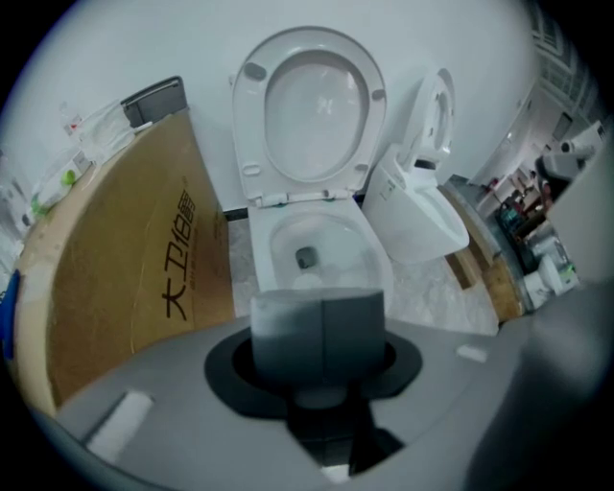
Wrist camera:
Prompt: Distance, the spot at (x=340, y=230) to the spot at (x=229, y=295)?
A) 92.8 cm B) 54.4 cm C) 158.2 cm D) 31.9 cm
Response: B)

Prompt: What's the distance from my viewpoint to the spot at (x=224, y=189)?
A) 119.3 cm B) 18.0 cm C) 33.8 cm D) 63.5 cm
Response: D)

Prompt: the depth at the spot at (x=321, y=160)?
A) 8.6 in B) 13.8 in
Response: B)

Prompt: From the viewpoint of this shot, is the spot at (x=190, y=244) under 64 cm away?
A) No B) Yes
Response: B)

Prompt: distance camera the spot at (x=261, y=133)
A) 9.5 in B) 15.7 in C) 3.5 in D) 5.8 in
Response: A)

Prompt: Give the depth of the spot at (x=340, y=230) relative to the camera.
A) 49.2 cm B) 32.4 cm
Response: A)

